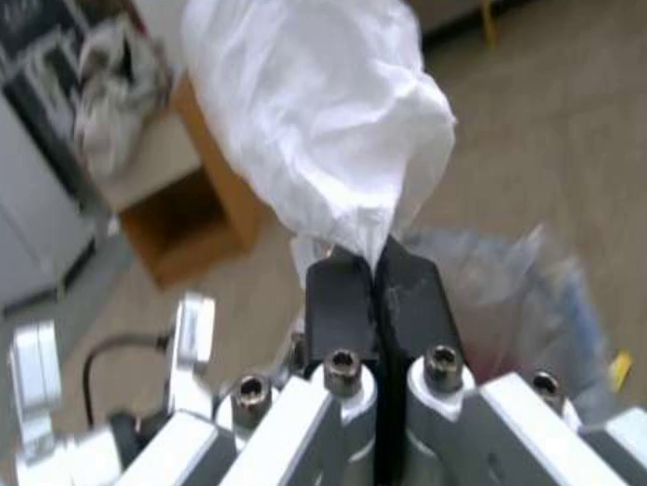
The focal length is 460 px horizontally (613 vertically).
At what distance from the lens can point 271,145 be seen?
0.413 feet

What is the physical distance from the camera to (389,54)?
0.403 ft

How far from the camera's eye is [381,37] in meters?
0.123

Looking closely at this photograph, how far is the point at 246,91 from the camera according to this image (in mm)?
130

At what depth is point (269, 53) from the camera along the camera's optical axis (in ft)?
0.412

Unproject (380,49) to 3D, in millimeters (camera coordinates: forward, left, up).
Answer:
(122, -15, 39)

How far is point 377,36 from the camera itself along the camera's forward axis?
0.122 m

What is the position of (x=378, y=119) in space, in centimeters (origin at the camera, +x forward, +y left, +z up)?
(12.0, -1.4, 2.4)

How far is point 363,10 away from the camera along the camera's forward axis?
0.123 m

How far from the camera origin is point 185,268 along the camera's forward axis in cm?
161.1

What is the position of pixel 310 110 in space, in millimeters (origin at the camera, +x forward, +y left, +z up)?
(123, 3, 27)

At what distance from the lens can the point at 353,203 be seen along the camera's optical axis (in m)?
0.118
